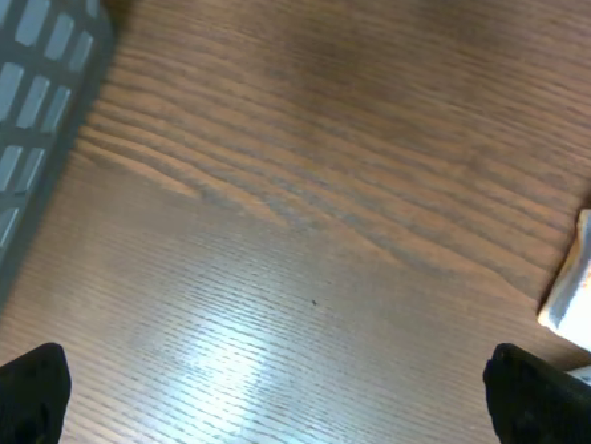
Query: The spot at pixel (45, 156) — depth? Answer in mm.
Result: 236 millimeters from the camera.
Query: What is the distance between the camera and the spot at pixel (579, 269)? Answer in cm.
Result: Roughly 24.6 centimeters from the viewpoint.
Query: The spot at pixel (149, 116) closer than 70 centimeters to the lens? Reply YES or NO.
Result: YES.
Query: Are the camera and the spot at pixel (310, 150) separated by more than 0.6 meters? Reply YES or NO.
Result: NO.
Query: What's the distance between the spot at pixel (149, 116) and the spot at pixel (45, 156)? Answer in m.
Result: Somewhere around 0.068 meters.
